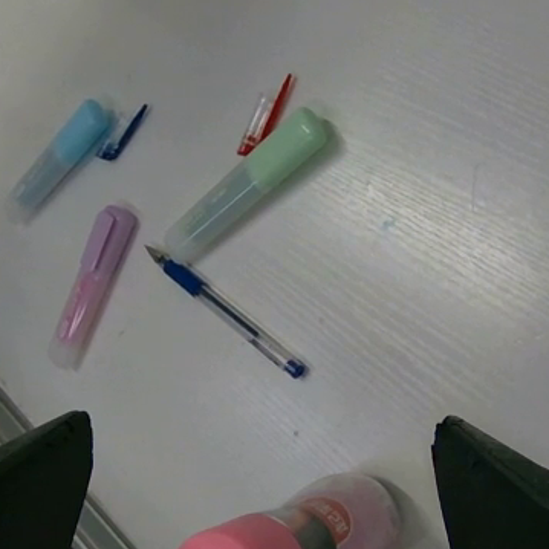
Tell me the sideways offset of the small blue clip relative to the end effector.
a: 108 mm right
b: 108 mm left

b

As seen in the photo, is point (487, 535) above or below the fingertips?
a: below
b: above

a

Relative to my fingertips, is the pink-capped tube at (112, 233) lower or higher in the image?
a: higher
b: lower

a

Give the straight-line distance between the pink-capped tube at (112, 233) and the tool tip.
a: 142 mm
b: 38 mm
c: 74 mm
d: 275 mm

d

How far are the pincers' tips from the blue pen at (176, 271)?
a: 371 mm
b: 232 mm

b

